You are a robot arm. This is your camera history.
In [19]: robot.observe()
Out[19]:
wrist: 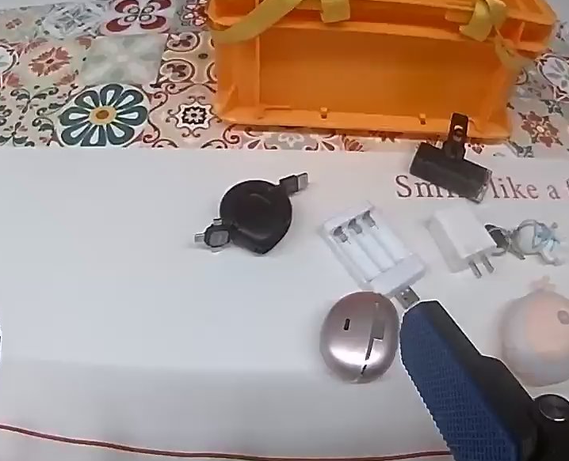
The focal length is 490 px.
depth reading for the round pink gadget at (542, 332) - 30.6 cm
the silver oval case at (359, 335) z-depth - 30.5 cm
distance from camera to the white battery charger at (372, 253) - 36.7 cm
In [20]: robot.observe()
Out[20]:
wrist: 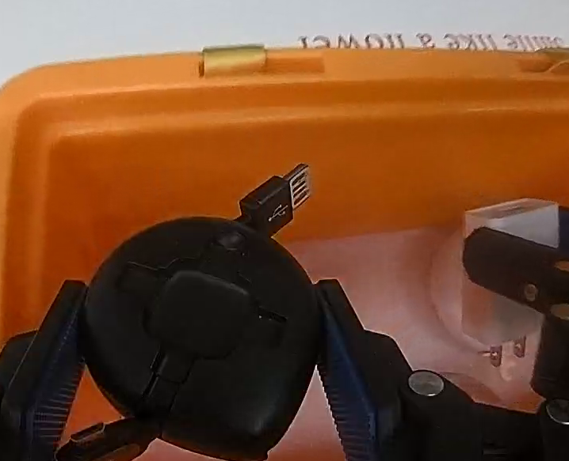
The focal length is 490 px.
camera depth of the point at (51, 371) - 8.3 cm
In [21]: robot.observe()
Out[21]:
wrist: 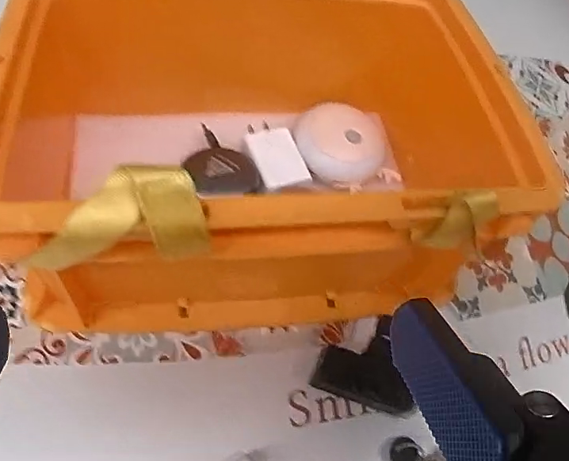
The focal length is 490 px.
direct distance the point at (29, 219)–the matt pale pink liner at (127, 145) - 19.6 cm
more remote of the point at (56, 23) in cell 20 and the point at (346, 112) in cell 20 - The point at (56, 23) in cell 20
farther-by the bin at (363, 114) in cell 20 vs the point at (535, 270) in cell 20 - 3.5 cm
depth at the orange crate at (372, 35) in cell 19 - 36.5 cm
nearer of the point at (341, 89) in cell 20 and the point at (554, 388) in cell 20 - The point at (554, 388) in cell 20
